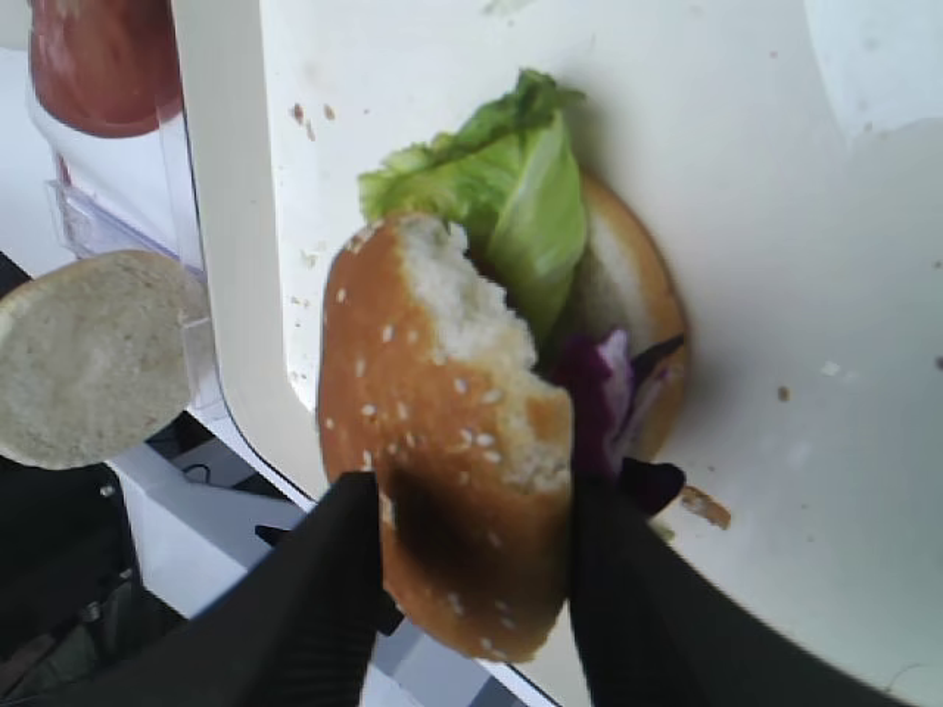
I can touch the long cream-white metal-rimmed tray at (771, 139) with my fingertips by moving 5.5 centimeters to the right, 5.8 centimeters up and 3.8 centimeters forward.
